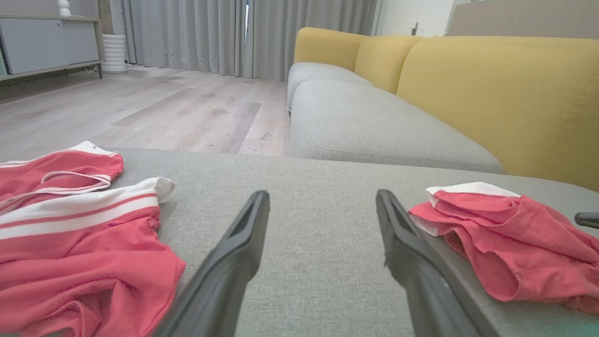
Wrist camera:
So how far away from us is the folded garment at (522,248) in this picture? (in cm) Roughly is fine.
Approximately 21 centimetres
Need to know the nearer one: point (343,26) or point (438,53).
Point (438,53)
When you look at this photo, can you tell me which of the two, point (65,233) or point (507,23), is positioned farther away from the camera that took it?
Point (507,23)
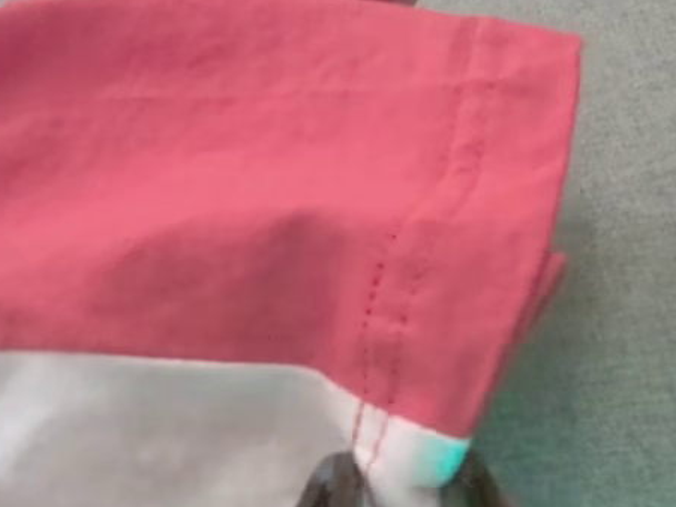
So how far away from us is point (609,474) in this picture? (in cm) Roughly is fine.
Approximately 11 centimetres
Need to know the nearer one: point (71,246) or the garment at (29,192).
Point (71,246)
